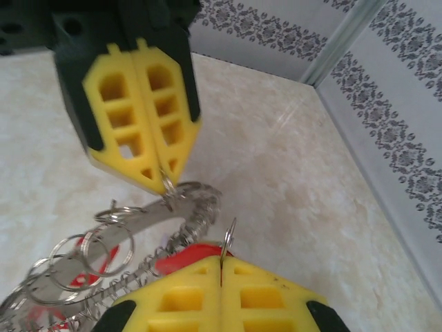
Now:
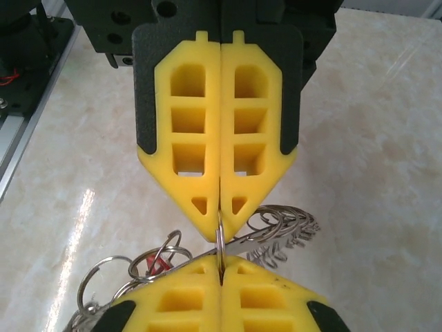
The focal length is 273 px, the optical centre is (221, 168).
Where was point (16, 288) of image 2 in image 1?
out of view
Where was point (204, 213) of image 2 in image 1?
moved
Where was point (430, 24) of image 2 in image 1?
[306, 88]
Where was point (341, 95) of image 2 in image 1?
[245, 145]
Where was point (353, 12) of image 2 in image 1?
[248, 70]
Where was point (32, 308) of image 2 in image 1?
out of view
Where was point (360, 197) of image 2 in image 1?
[271, 248]
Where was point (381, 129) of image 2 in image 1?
[282, 178]
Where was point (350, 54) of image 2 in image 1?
[250, 108]
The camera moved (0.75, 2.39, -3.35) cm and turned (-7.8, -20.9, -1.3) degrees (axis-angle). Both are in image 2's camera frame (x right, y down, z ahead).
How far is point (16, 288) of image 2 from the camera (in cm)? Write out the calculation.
Same point in image 1: out of view, so can't triangulate
Estimated depth ≈ 26.8 cm
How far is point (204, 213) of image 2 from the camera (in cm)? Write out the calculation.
Same point in image 1: it moved, so can't triangulate
Estimated depth ≈ 8.8 cm
